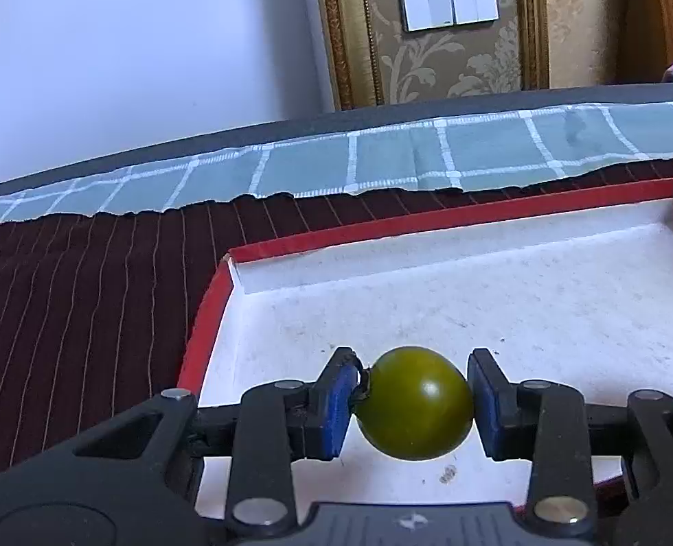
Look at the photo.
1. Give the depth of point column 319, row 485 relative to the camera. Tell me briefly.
21.2 centimeters or so.
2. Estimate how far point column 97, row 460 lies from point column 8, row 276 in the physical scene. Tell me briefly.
Just about 43.5 centimeters.
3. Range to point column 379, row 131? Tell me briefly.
Estimated at 51.9 centimeters.
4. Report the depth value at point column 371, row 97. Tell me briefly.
80.2 centimeters.
